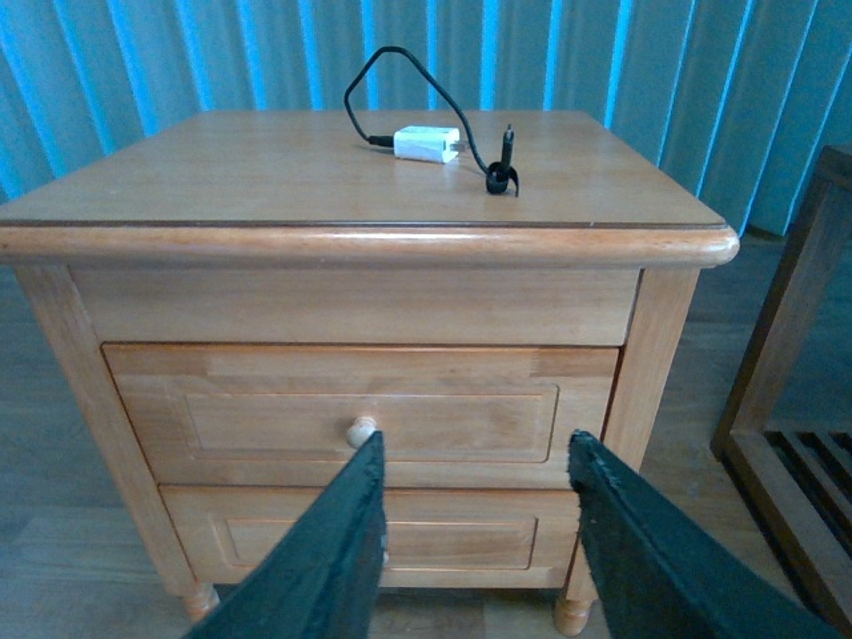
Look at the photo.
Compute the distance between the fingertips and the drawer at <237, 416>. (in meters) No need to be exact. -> 0.35 m.
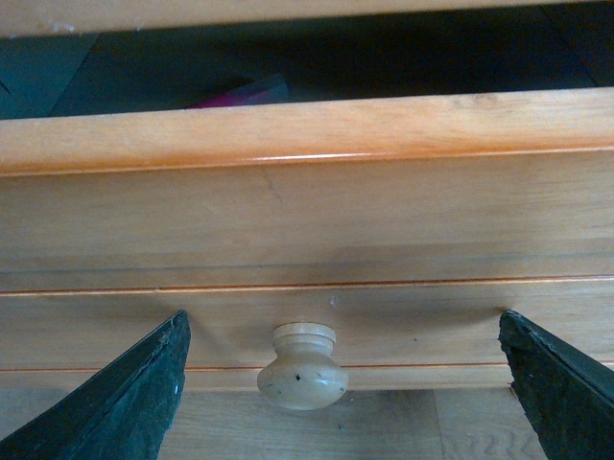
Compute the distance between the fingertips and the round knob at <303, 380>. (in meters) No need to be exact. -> 0.02 m.
